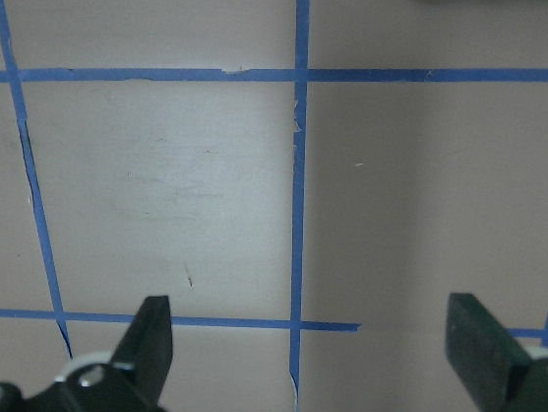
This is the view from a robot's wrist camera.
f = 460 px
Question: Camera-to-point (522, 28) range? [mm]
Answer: 339 mm

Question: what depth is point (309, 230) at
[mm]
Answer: 413 mm

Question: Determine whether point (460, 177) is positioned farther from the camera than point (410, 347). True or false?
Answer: False

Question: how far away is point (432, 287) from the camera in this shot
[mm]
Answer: 426 mm

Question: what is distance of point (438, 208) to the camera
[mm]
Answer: 397 mm

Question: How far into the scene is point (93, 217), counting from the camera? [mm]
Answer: 422 mm

